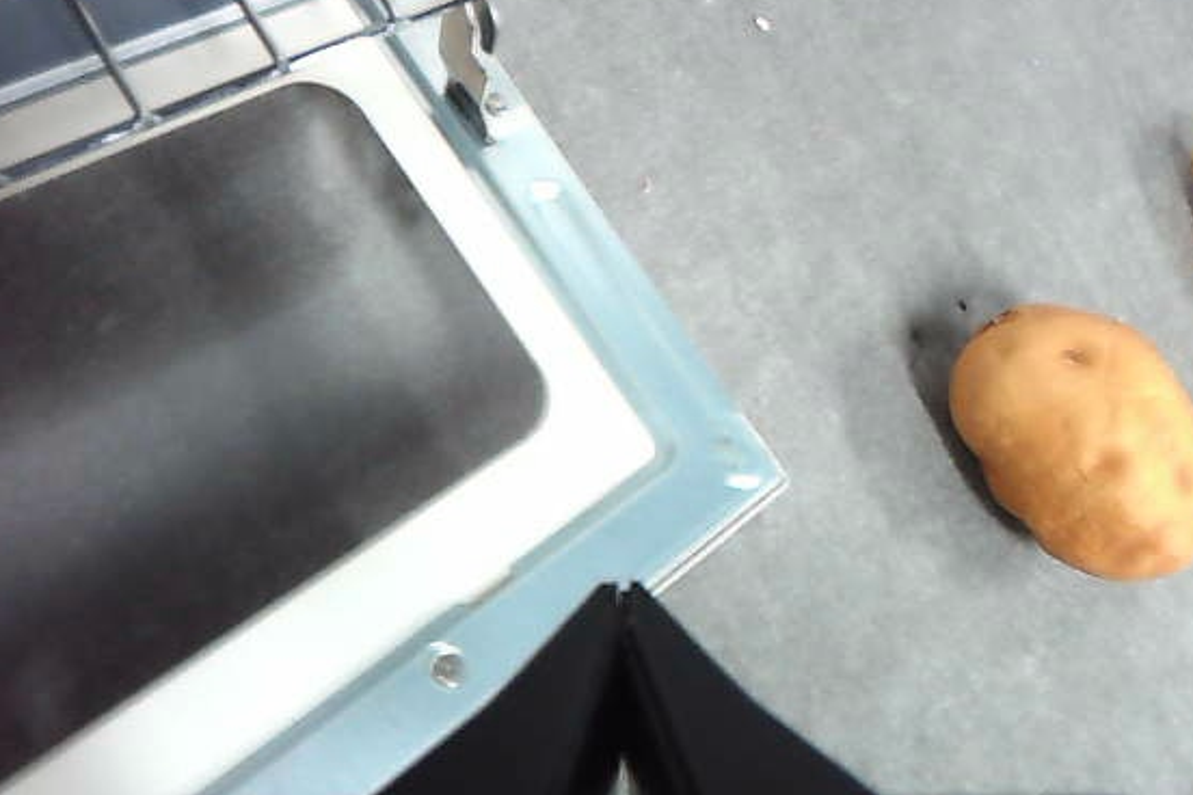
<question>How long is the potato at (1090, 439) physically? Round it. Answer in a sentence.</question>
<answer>It comes to about 9 centimetres.</answer>
